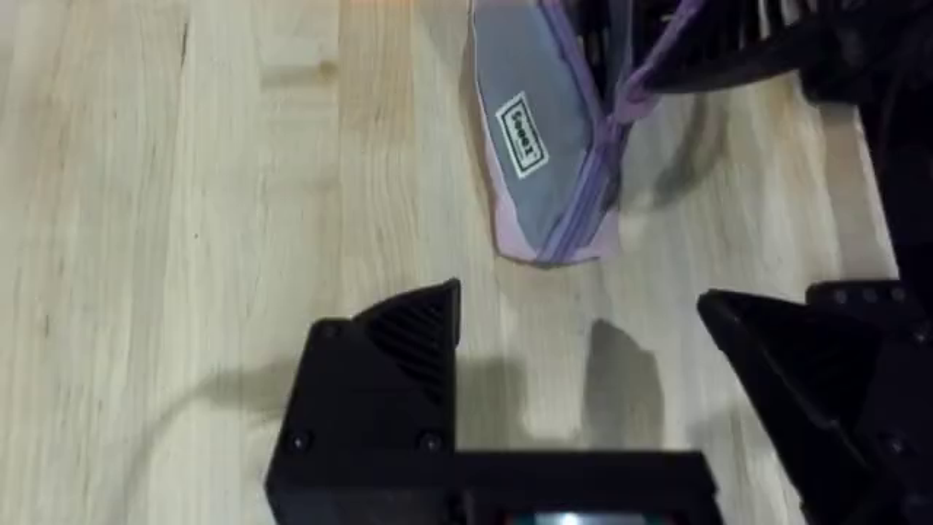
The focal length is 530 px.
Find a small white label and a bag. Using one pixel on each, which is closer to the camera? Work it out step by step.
Small white label: pixel (516, 121), depth ≈ 27.9 cm
Bag: pixel (564, 101), depth ≈ 25.1 cm
Comparison: 25.1 < 27.9
Closer to the camera: bag
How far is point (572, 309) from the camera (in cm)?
31.4
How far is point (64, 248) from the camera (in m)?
0.286
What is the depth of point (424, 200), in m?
0.318
